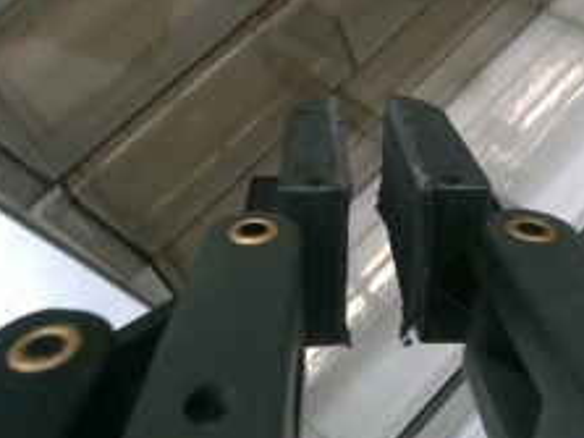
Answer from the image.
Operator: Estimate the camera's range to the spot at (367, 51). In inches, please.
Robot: 5.8 inches
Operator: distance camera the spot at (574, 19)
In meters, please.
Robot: 0.178 meters
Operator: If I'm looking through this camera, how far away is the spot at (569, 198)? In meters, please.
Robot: 0.150 meters
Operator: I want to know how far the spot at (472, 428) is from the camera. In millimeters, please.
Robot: 132 millimeters
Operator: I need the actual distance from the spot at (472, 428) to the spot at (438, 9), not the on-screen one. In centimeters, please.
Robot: 11.0 centimeters
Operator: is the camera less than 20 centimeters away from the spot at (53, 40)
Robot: Yes
